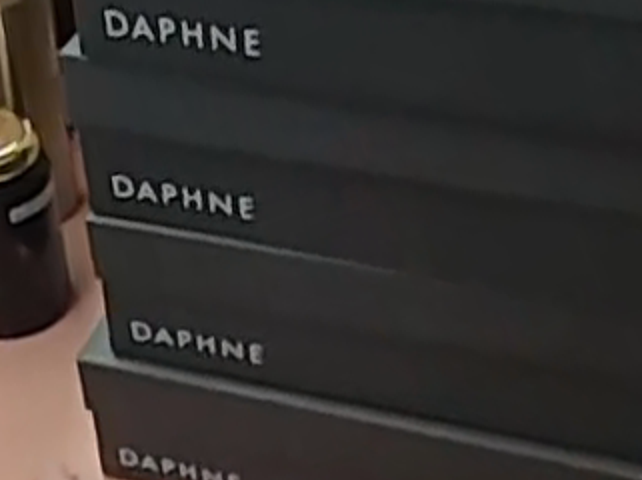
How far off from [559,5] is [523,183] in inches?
3.25

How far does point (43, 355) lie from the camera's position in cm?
85.1

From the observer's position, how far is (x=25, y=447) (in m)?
0.795

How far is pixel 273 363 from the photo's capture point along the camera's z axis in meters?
0.690

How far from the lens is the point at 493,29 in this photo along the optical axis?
1.694ft

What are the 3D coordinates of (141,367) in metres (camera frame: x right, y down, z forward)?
(-0.097, 0.068, 0.719)

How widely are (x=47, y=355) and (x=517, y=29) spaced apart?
449 millimetres

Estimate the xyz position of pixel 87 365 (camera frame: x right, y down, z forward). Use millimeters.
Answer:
(-128, 69, 727)

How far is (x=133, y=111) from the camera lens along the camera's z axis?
598 millimetres

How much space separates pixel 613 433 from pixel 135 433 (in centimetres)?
25.8

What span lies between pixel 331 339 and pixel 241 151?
0.126 metres

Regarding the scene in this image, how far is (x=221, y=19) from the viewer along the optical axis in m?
0.553

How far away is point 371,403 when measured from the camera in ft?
2.259

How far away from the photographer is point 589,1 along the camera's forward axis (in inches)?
19.51

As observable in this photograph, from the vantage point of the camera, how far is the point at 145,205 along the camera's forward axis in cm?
64.4

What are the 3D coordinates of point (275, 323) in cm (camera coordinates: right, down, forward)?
(-2.3, 4.1, 67.4)

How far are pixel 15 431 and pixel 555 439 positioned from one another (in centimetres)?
32.8

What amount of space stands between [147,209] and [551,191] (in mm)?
201
